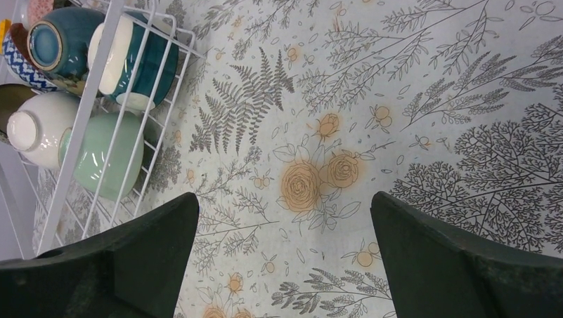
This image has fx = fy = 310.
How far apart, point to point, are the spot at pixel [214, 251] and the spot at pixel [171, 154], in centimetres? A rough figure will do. 14 cm
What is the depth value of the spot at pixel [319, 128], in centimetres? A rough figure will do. 25 cm
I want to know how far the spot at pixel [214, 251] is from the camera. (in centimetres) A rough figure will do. 31 cm
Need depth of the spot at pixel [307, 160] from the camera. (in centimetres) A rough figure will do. 26 cm
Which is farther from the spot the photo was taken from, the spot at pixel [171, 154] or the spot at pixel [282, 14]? the spot at pixel [171, 154]
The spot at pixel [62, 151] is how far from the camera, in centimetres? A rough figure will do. 37 cm
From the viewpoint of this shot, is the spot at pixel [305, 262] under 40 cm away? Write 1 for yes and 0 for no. 1
